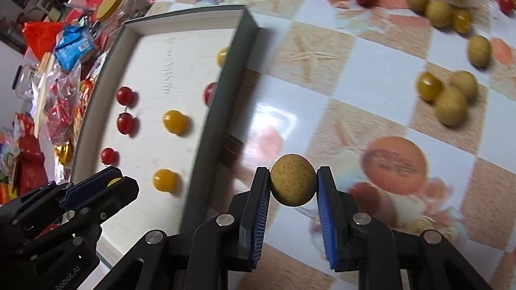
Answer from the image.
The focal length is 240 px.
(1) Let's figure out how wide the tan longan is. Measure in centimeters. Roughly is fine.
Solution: 2 centimetres
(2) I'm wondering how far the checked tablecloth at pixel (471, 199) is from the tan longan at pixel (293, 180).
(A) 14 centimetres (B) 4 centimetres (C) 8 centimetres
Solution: A
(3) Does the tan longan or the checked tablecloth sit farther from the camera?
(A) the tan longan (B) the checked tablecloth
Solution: B
